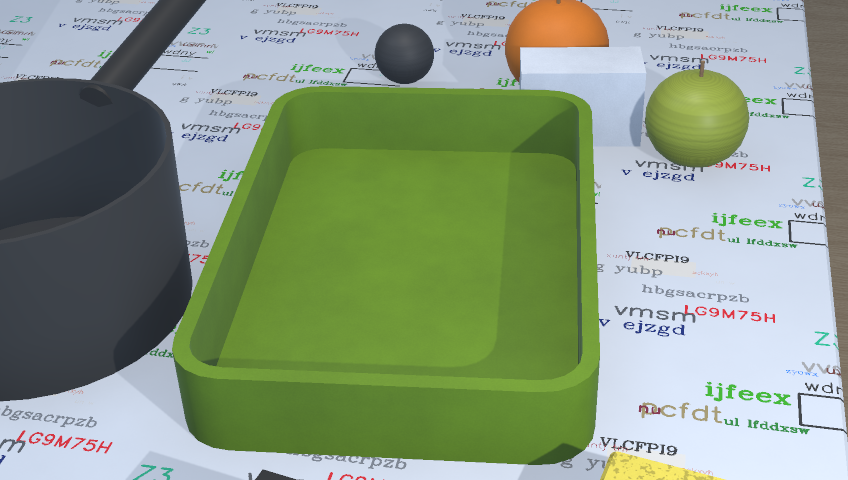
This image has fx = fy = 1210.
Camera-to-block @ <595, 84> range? About 77.0 cm from the camera.
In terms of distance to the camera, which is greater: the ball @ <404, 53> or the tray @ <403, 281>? I'd go with the ball.
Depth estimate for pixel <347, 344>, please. Approximately 63.0 cm.
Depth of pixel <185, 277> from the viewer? Around 66.0 cm.
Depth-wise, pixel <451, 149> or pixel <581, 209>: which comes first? Pixel <581, 209> is closest.
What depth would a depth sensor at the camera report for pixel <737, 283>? I'd say 66.8 cm.
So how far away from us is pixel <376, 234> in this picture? Depth: 71.3 cm.
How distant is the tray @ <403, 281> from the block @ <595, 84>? Around 19.6 cm, point to point.
